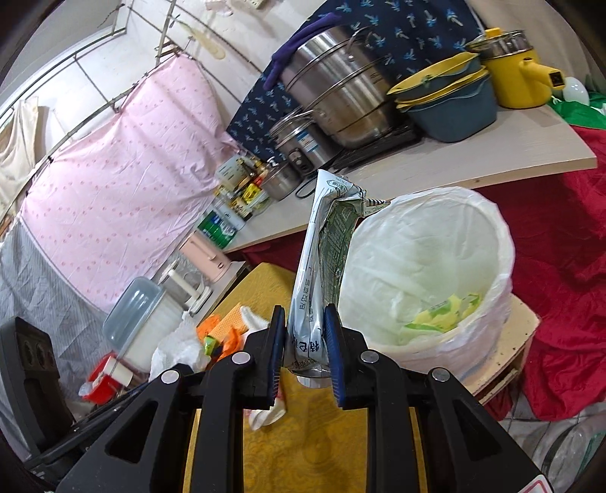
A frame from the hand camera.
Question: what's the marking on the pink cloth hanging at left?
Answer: It has small darker pink motifs scattered all over it.

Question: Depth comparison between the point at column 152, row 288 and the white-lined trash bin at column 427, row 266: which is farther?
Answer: the point at column 152, row 288

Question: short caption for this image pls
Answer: Gripper holding an empty-looking packet by a lined bin

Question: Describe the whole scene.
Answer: A black gripper holds a crumpled silver and green packet next to a bin lined with a white bag. Behind it is a cluttered kitchen-like area with steel pots, tubs and bottles on a counter. Cloths hang at the left and the view is tilted.

